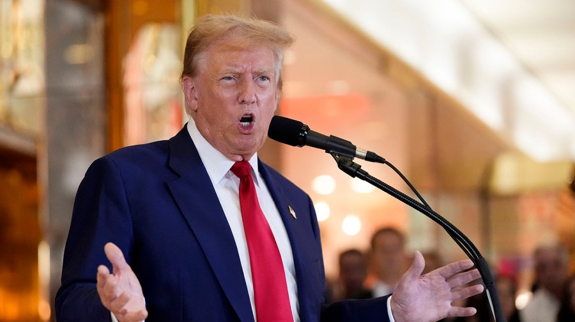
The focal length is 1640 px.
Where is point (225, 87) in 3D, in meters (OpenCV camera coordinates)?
(-0.15, -0.18, 4.07)

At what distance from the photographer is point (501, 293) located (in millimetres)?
9961

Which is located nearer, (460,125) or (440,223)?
(440,223)

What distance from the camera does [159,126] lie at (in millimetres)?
11023

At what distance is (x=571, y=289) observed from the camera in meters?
9.01

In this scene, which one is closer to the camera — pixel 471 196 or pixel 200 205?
pixel 200 205

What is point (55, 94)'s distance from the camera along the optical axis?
449 inches

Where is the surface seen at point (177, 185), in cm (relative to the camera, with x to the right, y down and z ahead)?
(-26, 6, 387)

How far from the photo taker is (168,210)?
3748 millimetres

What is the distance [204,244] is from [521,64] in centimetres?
890

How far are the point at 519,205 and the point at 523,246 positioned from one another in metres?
0.33

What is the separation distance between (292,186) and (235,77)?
0.68 meters

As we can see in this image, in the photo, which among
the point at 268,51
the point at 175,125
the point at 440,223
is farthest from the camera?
the point at 175,125

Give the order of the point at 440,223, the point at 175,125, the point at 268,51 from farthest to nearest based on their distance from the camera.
the point at 175,125 > the point at 268,51 > the point at 440,223

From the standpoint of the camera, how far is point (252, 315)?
12.2 ft

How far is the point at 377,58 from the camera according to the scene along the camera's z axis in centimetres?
1209

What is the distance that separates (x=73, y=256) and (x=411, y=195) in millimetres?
7666

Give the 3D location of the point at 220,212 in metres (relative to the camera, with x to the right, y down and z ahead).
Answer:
(-0.16, 0.12, 3.87)

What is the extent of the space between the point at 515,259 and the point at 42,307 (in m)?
3.37

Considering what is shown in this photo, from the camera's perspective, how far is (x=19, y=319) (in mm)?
12117

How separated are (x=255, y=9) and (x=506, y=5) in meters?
2.00

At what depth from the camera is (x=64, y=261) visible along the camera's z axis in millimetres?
3719
